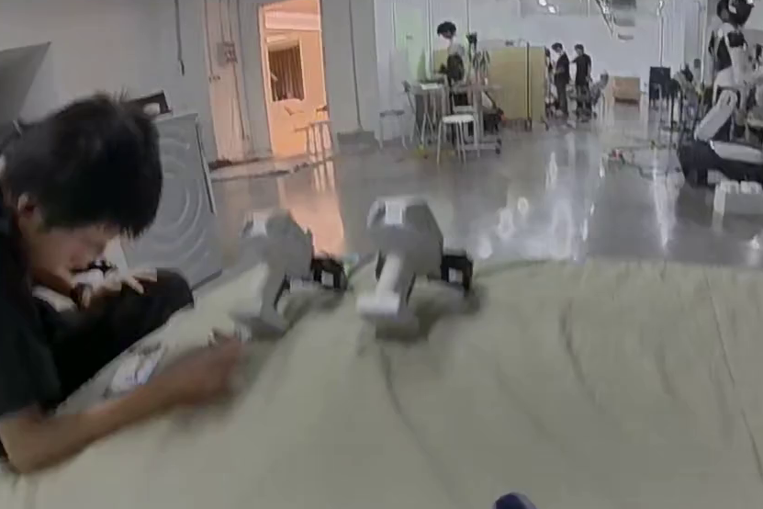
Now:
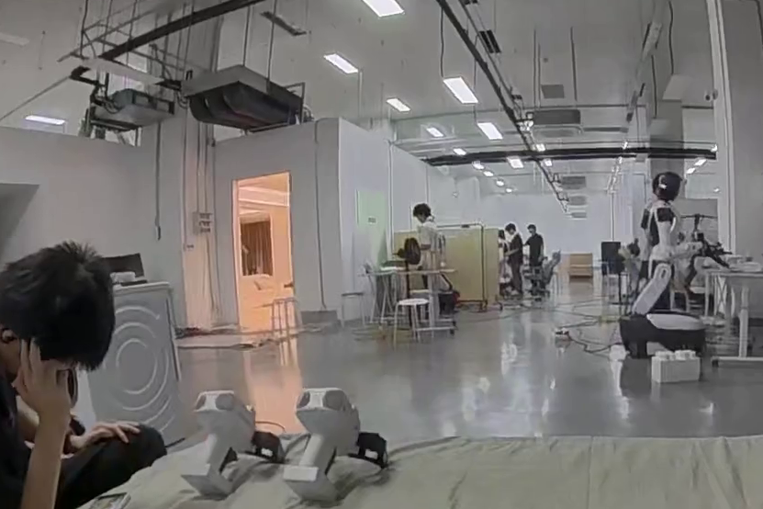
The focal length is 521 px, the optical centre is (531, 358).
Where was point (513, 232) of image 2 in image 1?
[559, 52]
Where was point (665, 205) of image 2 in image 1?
[735, 30]
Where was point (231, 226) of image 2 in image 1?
[259, 54]
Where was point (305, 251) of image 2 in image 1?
[338, 72]
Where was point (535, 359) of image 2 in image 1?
[578, 182]
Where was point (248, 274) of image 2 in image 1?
[278, 100]
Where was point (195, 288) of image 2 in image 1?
[223, 120]
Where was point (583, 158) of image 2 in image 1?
out of view
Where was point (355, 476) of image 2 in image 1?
[438, 304]
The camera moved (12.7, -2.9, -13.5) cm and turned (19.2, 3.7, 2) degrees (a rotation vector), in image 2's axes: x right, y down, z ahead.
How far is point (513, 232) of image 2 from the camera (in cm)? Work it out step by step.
Match in image 1: (559, 52)
Lens distortion: too large to triangulate
Depth by eye ≈ 685.4 cm
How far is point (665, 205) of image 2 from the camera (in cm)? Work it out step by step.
Match in image 1: (735, 30)
Lens distortion: too large to triangulate
Depth by eye ≈ 413.6 cm
